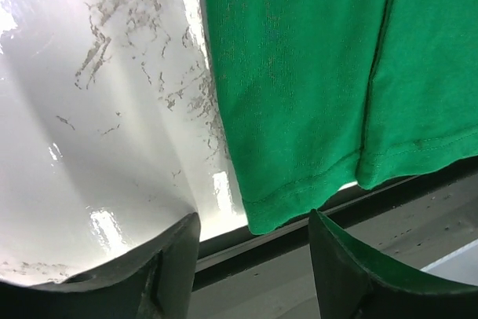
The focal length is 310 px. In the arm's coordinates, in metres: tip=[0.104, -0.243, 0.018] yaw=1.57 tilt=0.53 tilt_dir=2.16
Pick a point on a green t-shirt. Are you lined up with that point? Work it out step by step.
Green t-shirt: pixel (369, 88)
Where the gripper would land: (251, 219)
Gap right in the picture ≈ 0.062 m
Gap up in the picture ≈ 0.055 m
Picture right, in the arm's axes = (cos(yaw), sin(yaw)) = (cos(1.57), sin(1.57)) = (0.001, 1.000)
Picture up, in the arm's axes = (-sin(yaw), cos(yaw)) = (-1.000, 0.001)
Move = gap right × picture right + gap up × picture up = 0.062 × (0.001, 1.000) + 0.055 × (-1.000, 0.001) = (-0.055, 0.062) m
Target = tip + move = (0.104, -0.243) + (-0.055, 0.062) = (0.049, -0.181) m
Distance to move = √((-0.055)² + 0.062²) = 0.083 m
Lined up (within 0.02 m)? 0.083 ≥ 0.02, so no
